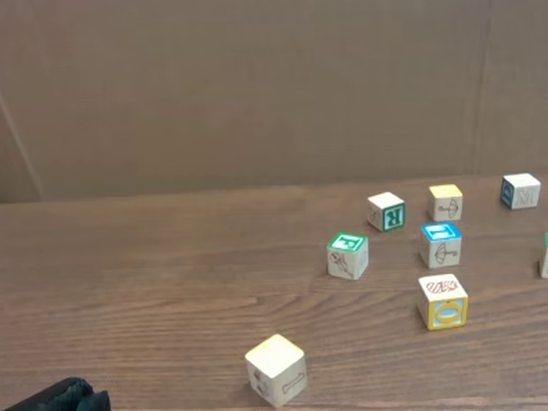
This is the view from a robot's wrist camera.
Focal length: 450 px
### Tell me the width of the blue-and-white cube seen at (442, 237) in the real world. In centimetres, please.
3.5cm

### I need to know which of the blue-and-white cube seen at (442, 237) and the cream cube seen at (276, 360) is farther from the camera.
the blue-and-white cube

